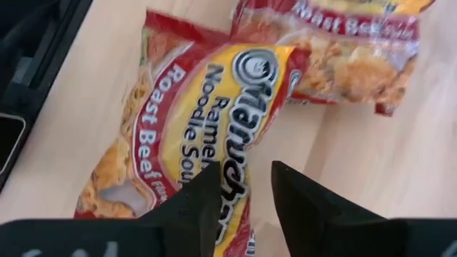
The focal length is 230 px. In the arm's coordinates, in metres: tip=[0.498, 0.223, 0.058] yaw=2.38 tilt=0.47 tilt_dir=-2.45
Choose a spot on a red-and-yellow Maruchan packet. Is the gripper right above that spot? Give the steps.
Red-and-yellow Maruchan packet: pixel (211, 90)
Going straight down, the gripper lands at: (249, 169)
Offset right in the image ≈ -0.018 m
Offset up in the image ≈ 0.035 m
Image right, in the arm's axes = (cos(yaw), sin(yaw)) = (cos(2.38), sin(2.38)) = (-0.724, 0.690)
Image up, in the arm's axes = (-sin(yaw), cos(yaw)) = (-0.690, -0.724)
Move = offset right × image right + offset up × image up = -0.018 × (-0.724, 0.690) + 0.035 × (-0.690, -0.724) = (-0.011, -0.038) m
New position = tip + move = (0.498, 0.223) + (-0.011, -0.038) = (0.487, 0.185) m
Length of the move = √((-0.011)² + (-0.038)²) = 0.040 m
Lined up (within 0.02 m)? 0.040 ≥ 0.02, so no
